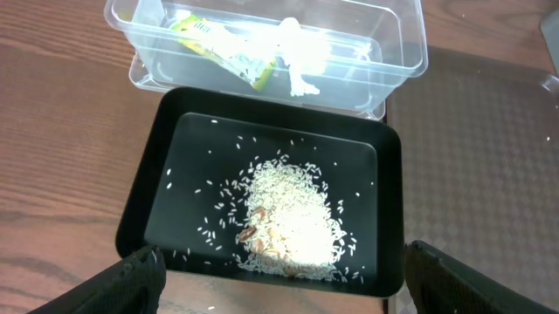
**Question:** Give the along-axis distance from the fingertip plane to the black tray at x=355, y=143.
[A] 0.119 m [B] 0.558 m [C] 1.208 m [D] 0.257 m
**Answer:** D

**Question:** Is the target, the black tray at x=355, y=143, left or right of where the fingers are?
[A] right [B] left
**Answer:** A

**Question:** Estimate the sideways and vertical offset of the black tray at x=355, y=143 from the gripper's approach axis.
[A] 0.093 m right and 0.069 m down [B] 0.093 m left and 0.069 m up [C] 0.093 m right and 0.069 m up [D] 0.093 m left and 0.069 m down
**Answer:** A

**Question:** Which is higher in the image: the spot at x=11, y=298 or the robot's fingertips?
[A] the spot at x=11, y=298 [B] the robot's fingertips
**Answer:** B

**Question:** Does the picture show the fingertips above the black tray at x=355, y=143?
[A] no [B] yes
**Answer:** A

